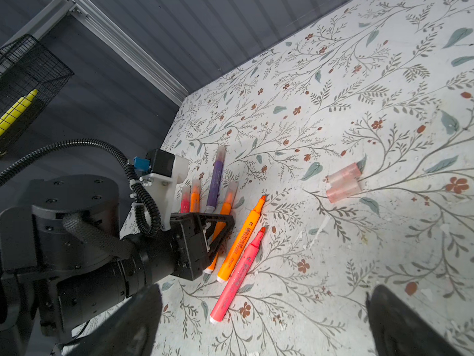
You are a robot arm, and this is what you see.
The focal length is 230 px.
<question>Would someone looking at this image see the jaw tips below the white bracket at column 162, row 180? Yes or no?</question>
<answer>Yes.</answer>
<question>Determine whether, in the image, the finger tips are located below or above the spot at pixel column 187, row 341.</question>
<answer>The finger tips appear above the spot at pixel column 187, row 341 in the image.</answer>
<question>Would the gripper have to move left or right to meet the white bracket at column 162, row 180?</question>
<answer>left</answer>
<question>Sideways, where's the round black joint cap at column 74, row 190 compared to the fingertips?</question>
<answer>15.9 cm left, more or less.</answer>
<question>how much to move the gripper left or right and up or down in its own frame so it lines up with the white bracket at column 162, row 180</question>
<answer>It's 12.5 cm left and 4.1 cm down.</answer>
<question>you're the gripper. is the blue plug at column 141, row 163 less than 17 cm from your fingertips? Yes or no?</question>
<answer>no</answer>
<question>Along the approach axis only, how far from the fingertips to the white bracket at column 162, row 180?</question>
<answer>17.0 cm.</answer>
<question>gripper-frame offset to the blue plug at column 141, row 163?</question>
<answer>The gripper should go 14.5 cm left, 2.1 cm down and 17.1 cm forward.</answer>
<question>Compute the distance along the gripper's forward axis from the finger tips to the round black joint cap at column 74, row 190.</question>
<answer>9.5 cm more.</answer>
